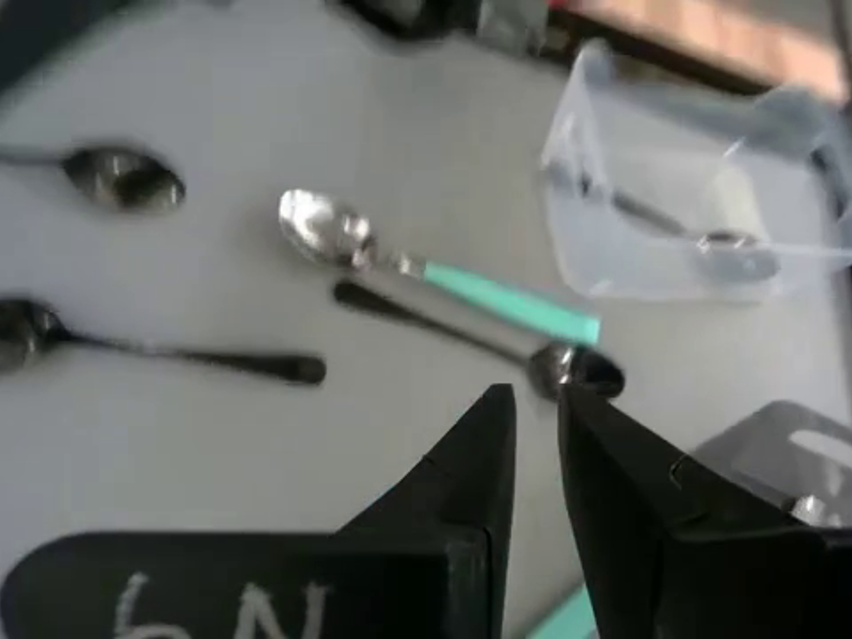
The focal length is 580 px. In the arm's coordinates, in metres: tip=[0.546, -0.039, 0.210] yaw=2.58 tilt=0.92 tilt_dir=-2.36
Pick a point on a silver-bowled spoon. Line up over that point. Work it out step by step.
Silver-bowled spoon: at (116, 171)
Spot straight below the gripper: (397, 557)
Gap right in the image ≈ -0.168 m
Gap up in the image ≈ 0.179 m
Image right, in the arm's axes = (cos(yaw), sin(yaw)) = (cos(2.58), sin(2.58)) = (-0.846, 0.533)
Image up, in the arm's axes = (-sin(yaw), cos(yaw)) = (-0.533, -0.846)
Move = gap right × image right + gap up × image up = -0.168 × (-0.846, 0.533) + 0.179 × (-0.533, -0.846) = (0.047, -0.241) m
Goal = tip + move = (0.546, -0.039) + (0.047, -0.241) = (0.593, -0.280) m
Length of the move = √(0.047² + (-0.241)²) = 0.246 m
Lined up before moving (within 0.02 m)? 0.246 ≥ 0.02, so no
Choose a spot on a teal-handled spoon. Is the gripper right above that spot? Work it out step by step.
Teal-handled spoon: at (325, 229)
Spot straight below the gripper: (397, 557)
Gap right in the image ≈ -0.057 m
Gap up in the image ≈ 0.162 m
Image right, in the arm's axes = (cos(yaw), sin(yaw)) = (cos(2.58), sin(2.58)) = (-0.846, 0.533)
Image up, in the arm's axes = (-sin(yaw), cos(yaw)) = (-0.533, -0.846)
Move = gap right × image right + gap up × image up = -0.057 × (-0.846, 0.533) + 0.162 × (-0.533, -0.846) = (-0.038, -0.167) m
Goal = tip + move = (0.546, -0.039) + (-0.038, -0.167) = (0.508, -0.206) m
Length of the move = √((-0.038)² + (-0.167)²) = 0.171 m
Lined up (within 0.02 m)? 0.171 ≥ 0.02, so no
